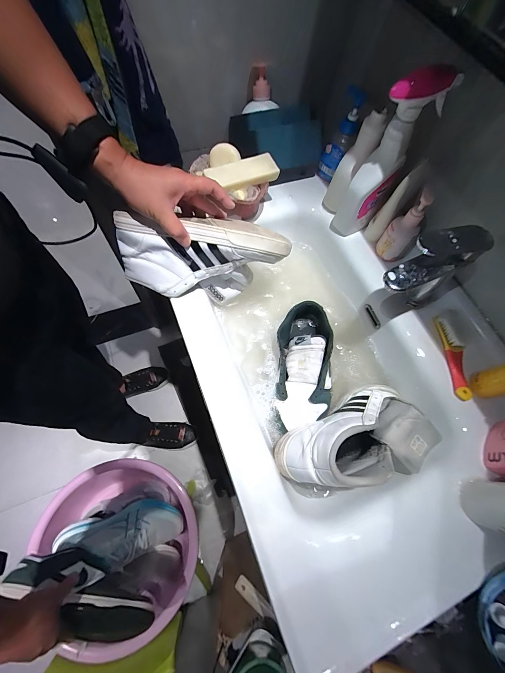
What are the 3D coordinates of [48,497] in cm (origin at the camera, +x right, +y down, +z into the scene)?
(-77.9, 61.4, 107.5)

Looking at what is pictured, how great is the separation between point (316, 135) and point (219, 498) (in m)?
1.193

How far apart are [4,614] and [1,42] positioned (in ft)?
2.225

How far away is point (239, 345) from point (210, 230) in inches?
8.89

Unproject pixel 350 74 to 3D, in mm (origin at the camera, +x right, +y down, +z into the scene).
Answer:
(255, -682, 733)

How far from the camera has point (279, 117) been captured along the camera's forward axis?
57.7 cm

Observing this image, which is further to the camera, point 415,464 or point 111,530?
point 111,530

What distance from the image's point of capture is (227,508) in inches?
42.57

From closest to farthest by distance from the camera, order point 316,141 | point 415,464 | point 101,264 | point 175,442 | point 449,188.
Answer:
point 415,464
point 449,188
point 316,141
point 175,442
point 101,264

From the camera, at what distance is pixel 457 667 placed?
0.403m

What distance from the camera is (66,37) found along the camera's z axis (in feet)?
1.281

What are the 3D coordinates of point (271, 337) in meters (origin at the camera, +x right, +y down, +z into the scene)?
(0.038, 0.002, 0.565)

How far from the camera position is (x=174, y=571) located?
75.8cm

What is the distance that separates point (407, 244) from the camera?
52.3 centimetres

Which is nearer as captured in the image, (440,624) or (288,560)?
(288,560)

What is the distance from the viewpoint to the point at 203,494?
3.542 ft

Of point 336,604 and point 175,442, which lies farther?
point 175,442

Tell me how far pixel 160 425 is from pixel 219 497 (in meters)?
0.359

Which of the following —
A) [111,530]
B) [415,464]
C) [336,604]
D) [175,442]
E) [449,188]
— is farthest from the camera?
[175,442]

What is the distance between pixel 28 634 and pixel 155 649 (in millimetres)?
347

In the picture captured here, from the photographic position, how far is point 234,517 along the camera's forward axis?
3.529 feet

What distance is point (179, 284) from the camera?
1.563 feet

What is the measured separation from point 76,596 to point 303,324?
2.117 feet
